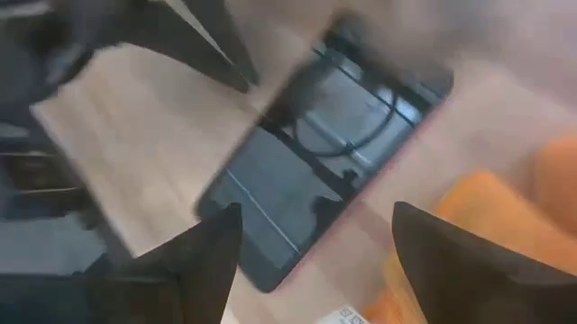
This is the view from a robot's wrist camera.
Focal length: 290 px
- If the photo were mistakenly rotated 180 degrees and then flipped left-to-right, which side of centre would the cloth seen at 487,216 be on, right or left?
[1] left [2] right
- 2
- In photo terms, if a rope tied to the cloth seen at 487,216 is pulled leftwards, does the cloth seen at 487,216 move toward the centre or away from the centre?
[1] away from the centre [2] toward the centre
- 2
